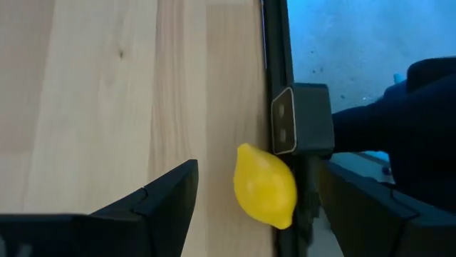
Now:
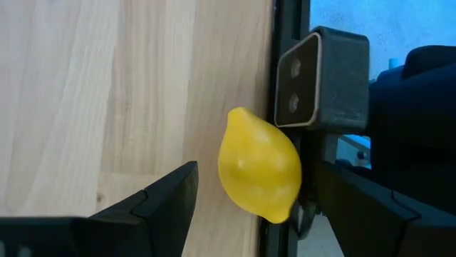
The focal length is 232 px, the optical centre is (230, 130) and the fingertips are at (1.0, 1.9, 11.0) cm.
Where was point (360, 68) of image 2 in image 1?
[324, 107]
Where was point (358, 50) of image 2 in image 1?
[320, 95]
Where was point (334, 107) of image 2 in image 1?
[308, 136]
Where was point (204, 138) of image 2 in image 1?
[222, 168]
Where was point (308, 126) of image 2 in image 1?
[292, 152]
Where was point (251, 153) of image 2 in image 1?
[256, 176]
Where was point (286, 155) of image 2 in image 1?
[283, 175]
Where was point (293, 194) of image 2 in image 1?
[292, 205]
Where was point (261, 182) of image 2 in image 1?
[266, 197]
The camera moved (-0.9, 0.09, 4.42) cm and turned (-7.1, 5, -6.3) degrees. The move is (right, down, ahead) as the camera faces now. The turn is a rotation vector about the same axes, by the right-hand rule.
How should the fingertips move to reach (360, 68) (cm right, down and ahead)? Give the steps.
Same point in image 1: (324, 107)
Lens distortion: small
Without the rotation = (324, 107) rotated by (7.1, -5, 6.3) degrees = (306, 88)
Shift in x = 306 - 360 = -54 px
Pixels from centre = 306 - 230 = 76 px
Depth = (focal length · move right - pixels from centre · move ahead) / shift = (232 · (-0.9) - 76 · 4.42) / (-54) = (-208.8 - 335.92) / (-54) = -544.72 / (-54) = 10.1 cm
Right of the camera ≈ 5.8 cm
Down from the camera ≈ -2.8 cm
From the fingertips = (right, down, depth) - fingertips = (5.8, -2.8, 10.1) - (1.0, 1.9, 11.0) = (4.8, -4.7, -0.9) cm
Would the fingertips close on that exact spot? no
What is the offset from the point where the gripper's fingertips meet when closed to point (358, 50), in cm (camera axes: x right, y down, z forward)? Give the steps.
Same point in image 1: (320, 95)
Lens distortion: small
Without the rotation = (320, 95) rotated by (7.1, -5, 6.3) degrees = (304, 76)
Shift in x = 304 - 358 = -54 px
Pixels from centre = 304 - 230 = 74 px
Depth = (focal length · move right - pixels from centre · move ahead) / shift = (232 · (-0.9) - 74 · 4.42) / (-54) = (-208.8 - 327.08) / (-54) = -535.88 / (-54) = 9.9 cm
Right of the camera = (x - centre x) · depth / focal length = (358 - 230) · 9.9 / 232 = 5.5 cm
Down from the camera = (y - centre y) · depth / focal length = (50 - 130) · 9.9 / 232 = -3.4 cm
From the fingertips = (right, down, depth) - fingertips = (5.5, -3.4, 9.9) - (1.0, 1.9, 11.0) = (4.5, -5.3, -1.1) cm
Would the fingertips close on that exact spot? no
